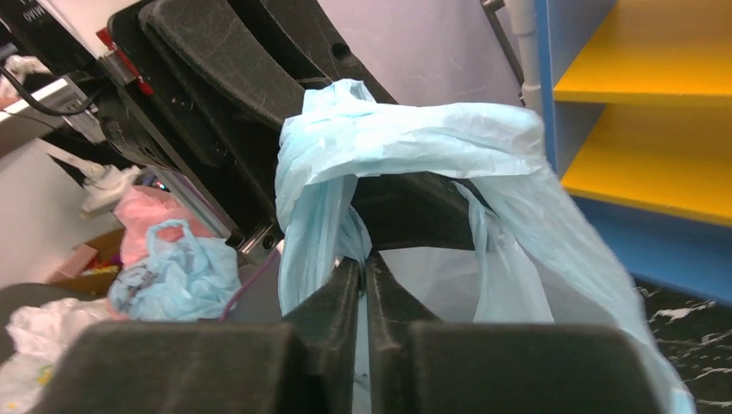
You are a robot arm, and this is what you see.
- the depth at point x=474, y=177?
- 9.9 cm
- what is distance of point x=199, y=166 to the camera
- 13.0 cm
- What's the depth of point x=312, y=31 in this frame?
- 12.1 cm
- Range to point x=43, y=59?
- 15.6 cm
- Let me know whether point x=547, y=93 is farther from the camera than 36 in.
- no
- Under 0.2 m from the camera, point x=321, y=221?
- yes
